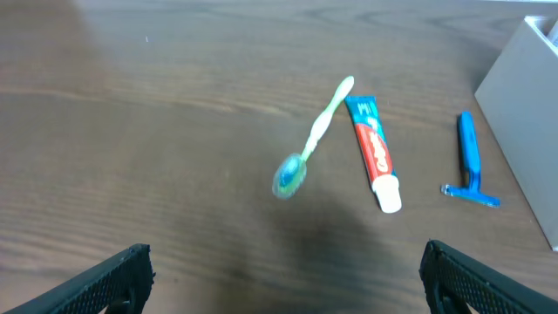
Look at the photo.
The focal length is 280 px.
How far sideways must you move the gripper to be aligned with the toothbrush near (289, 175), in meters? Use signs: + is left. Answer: -0.008
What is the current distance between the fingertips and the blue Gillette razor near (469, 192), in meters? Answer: 0.213
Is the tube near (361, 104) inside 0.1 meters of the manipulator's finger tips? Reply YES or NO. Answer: NO
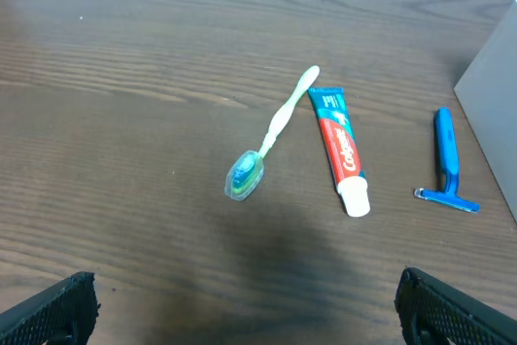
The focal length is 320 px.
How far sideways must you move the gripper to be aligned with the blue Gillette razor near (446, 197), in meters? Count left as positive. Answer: -0.155
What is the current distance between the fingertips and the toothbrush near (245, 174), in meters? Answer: 0.143
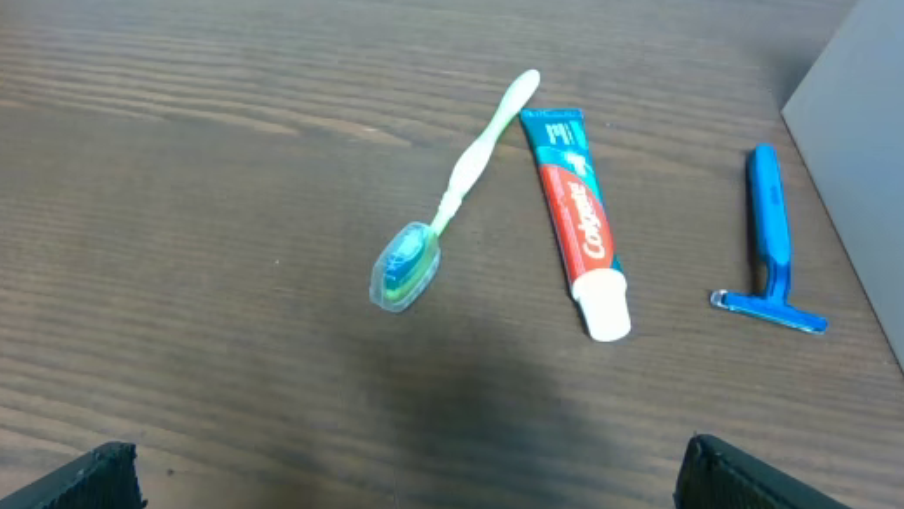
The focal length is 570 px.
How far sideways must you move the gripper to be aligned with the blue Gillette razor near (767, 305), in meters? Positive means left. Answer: -0.155
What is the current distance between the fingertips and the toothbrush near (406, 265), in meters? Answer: 0.143
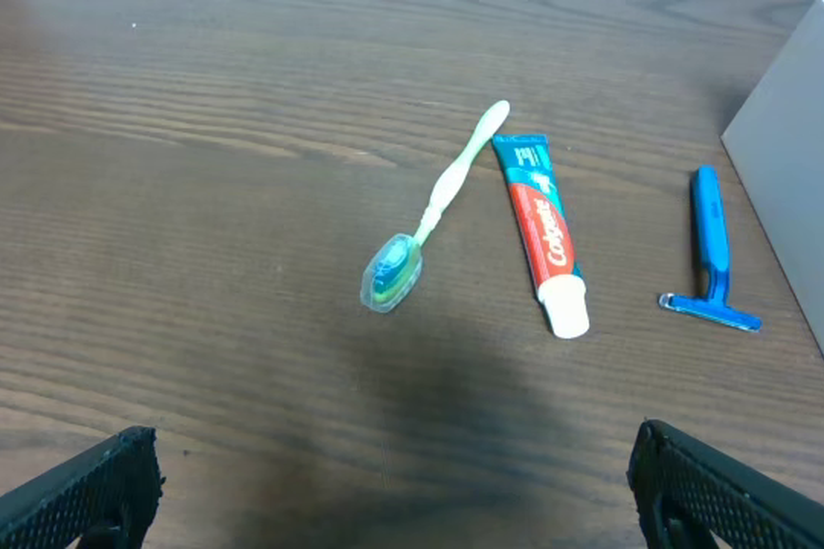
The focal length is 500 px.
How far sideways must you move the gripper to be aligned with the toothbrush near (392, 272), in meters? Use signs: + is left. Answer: -0.004
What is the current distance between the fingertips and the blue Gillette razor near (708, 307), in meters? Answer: 0.209
